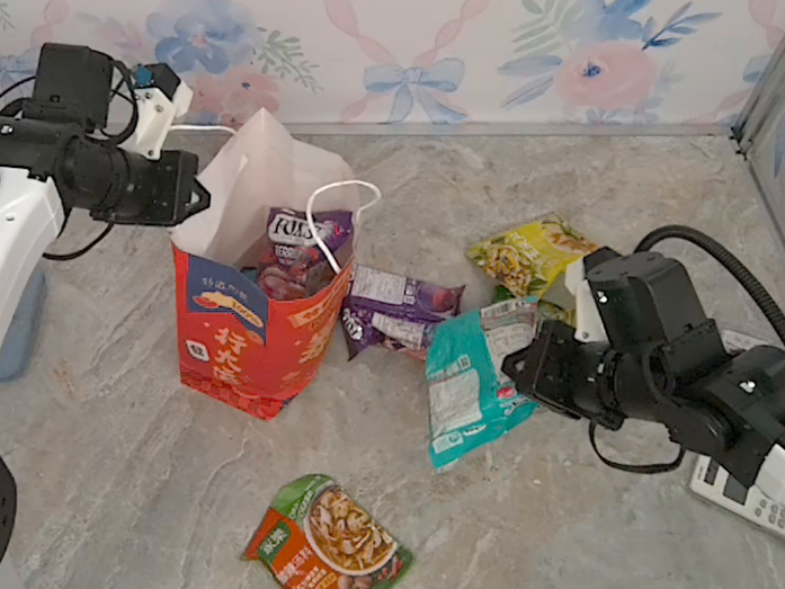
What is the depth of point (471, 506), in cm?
88.7
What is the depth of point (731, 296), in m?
1.059
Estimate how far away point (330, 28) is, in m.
1.140
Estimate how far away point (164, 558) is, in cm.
85.1
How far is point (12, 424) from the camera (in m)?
0.945
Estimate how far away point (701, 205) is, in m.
1.153
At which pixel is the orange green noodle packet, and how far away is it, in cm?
(338, 563), 83.9 cm
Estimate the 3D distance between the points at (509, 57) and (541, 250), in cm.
29.4
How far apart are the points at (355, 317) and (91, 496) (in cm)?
35.1
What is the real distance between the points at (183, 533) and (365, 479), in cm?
19.9
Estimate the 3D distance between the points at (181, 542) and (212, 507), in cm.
4.6
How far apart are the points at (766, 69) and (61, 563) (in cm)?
110.9
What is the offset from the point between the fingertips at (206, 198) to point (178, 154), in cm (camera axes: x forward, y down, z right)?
-10.5, -3.6, -1.3
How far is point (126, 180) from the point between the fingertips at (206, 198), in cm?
14.1
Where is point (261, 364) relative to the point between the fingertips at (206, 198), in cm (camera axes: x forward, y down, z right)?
3.4, 17.2, 5.4
